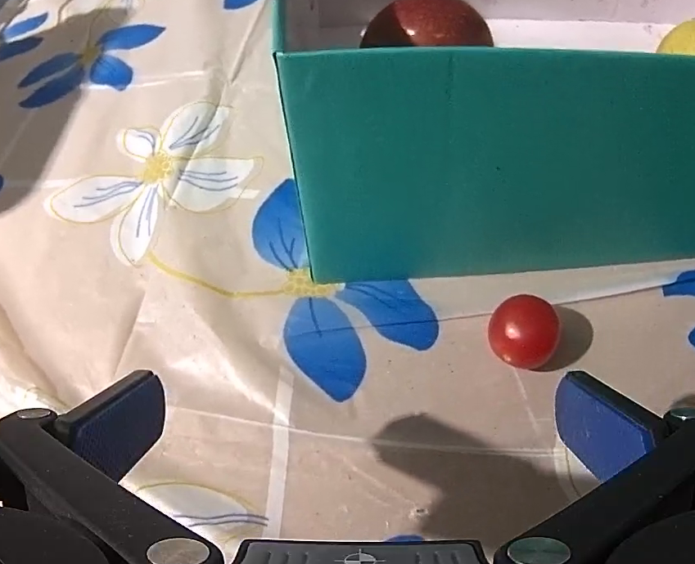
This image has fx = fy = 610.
the surface at x=595, y=250 depth (from camera) = 9.3 inches.
the surface at x=450, y=494 camera depth = 7.7 inches.
the surface at x=529, y=275 distance from viewpoint = 9.7 inches.
the surface at x=600, y=198 depth value = 8.2 inches.
the surface at x=499, y=66 depth estimate = 6.5 inches.
the surface at x=499, y=66 ↔ the surface at x=600, y=198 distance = 2.9 inches.
the surface at x=92, y=52 depth value = 14.7 inches.
the surface at x=20, y=458 distance from lens = 3.1 inches.
